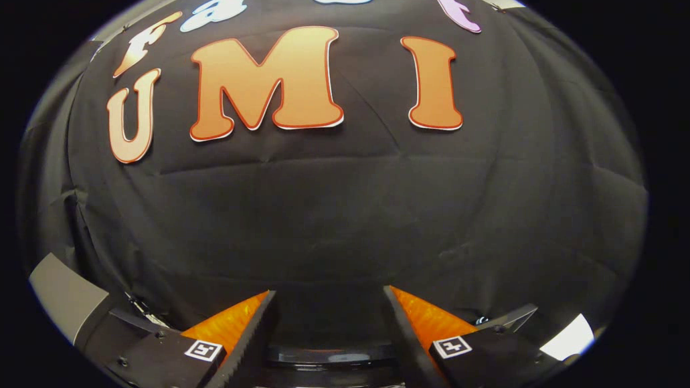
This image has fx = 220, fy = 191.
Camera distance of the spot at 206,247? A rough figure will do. 0.54 m
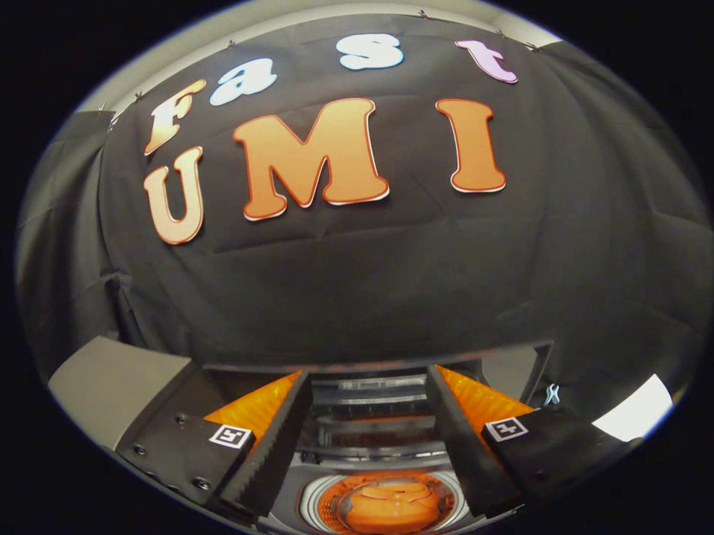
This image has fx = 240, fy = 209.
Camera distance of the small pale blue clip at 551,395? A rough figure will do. 0.70 m
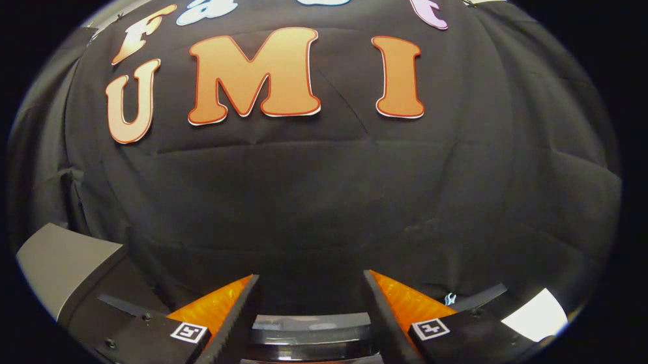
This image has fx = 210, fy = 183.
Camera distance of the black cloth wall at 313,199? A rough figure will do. 0.63 m
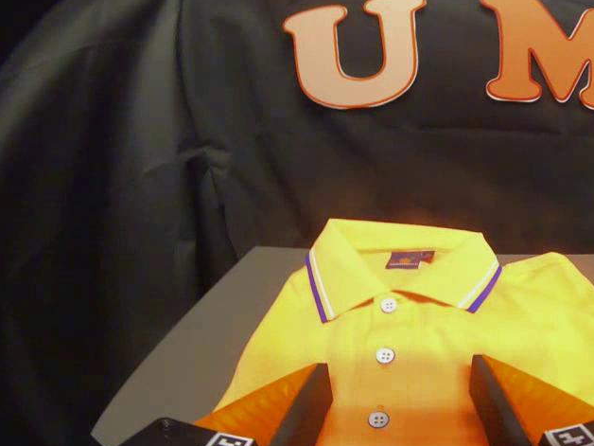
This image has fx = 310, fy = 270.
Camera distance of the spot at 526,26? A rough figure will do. 0.40 m
